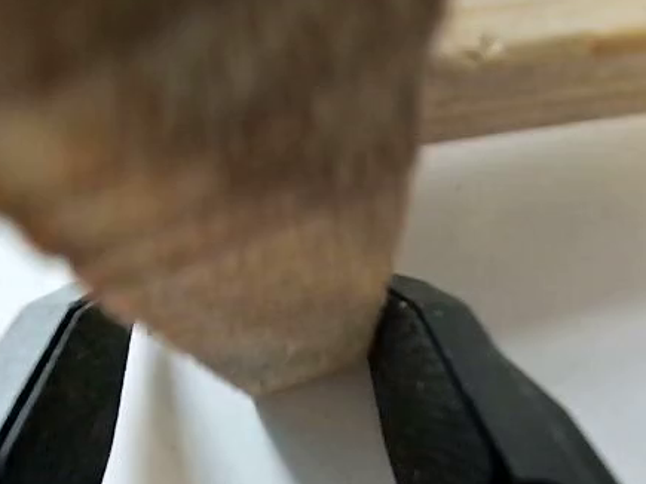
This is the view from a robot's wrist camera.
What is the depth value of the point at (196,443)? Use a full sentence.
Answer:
The picture puts the point at (196,443) at a depth of 9.0 centimeters.
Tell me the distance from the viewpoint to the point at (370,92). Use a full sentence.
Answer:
The distance between the lens and the point at (370,92) is 4.2 centimeters.
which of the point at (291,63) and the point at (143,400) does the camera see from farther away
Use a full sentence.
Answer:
Ranking the point at (291,63) and the point at (143,400) by depth, the farther comes out as the point at (143,400).
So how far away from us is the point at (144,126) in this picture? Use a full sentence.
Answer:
Looking through the camera, the point at (144,126) is about 3.6 centimeters away.
